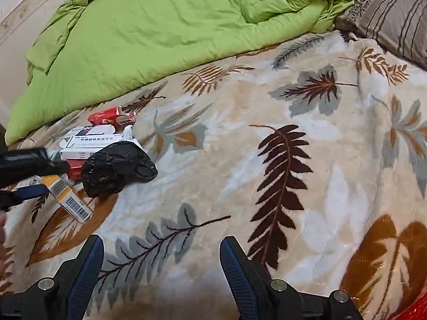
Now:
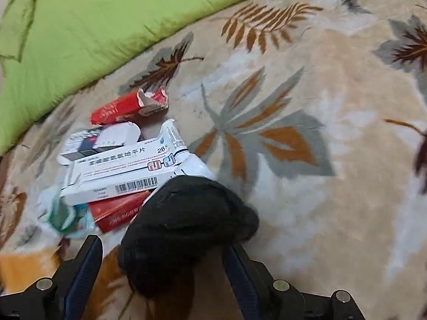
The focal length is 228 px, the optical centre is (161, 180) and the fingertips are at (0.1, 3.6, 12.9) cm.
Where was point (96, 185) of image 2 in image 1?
[80, 150]
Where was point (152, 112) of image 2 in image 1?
[124, 122]
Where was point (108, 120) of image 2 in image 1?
[98, 120]
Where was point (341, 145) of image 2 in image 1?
[213, 137]
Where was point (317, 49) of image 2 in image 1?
[224, 91]
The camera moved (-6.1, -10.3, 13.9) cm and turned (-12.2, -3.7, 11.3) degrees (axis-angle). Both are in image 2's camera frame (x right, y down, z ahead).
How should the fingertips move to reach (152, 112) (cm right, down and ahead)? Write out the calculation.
Same point in image 1: (124, 122)
Lens distortion: small
With the camera's turn undone = (124, 122) rotated by (12.2, 3.7, -11.3) degrees = (120, 76)
Disparity in y = 76 - 112 = -36 px
Pixels from centre = 76 - 180 = -104 px
Depth = (focal length * move down - pixels from centre * move ahead) / disparity = (228 * (-10.3) - (-104) * 13.9) / (-36) = (-2348.4 - (-1445.6)) / (-36) = -902.8 / (-36) = 25.1 cm
Right of the camera ≈ -1.0 cm
Down from the camera ≈ -7.7 cm
Offset = (right, down, depth) - fingertips = (-1.0, -7.7, 25.1) - (0.1, 3.6, 12.9) = (-1.1, -11.3, 12.2) cm
Between the fingers? no
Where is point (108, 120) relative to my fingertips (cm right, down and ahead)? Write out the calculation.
Same point in image 1: (98, 120)
Lens distortion: small
With the camera's turn undone = (98, 120) rotated by (12.2, 3.7, -11.3) degrees = (93, 80)
Disparity in y = 80 - 120 = -40 px
Pixels from centre = 80 - 180 = -100 px
Depth = (focal length * move down - pixels from centre * move ahead) / disparity = (228 * (-10.3) - (-100) * 13.9) / (-40) = (-2348.4 - (-1390)) / (-40) = -958.4 / (-40) = 24.0 cm
Right of the camera ≈ -5.8 cm
Down from the camera ≈ -6.7 cm
Offset = (right, down, depth) - fingertips = (-5.8, -6.7, 24.0) - (0.1, 3.6, 12.9) = (-5.9, -10.3, 11.1) cm
Between the fingers? no
